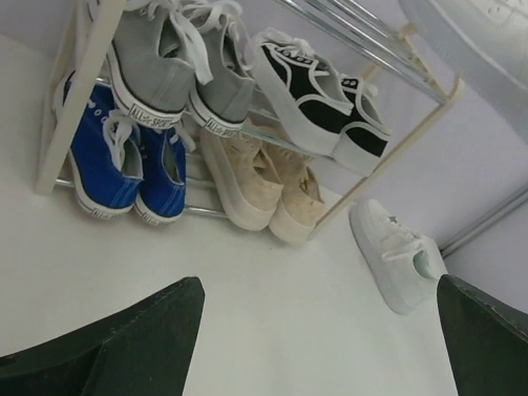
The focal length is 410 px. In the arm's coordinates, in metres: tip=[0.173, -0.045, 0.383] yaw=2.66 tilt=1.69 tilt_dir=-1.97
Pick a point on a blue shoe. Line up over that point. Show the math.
Blue shoe: pixel (104, 154)
Going straight down, the gripper lands: below the picture
Error right in the picture ~ -0.127 m
Error up in the picture ~ 0.331 m
Picture right, in the arm's axes = (cos(yaw), sin(yaw)) = (cos(2.66), sin(2.66)) = (-0.886, 0.463)
Picture up, in the arm's axes = (-sin(yaw), cos(yaw)) = (-0.463, -0.886)
Move = error right * picture right + error up * picture up = -0.127 * (-0.886, 0.463) + 0.331 * (-0.463, -0.886) = (-0.041, -0.352) m
Target = tip + move = (0.173, -0.045) + (-0.041, -0.352) = (0.132, -0.397) m
Distance to move = sqrt((-0.041)**2 + (-0.352)**2) = 0.354 m
Lined up to begin with (within 0.02 m)? 0.354 >= 0.02, so no
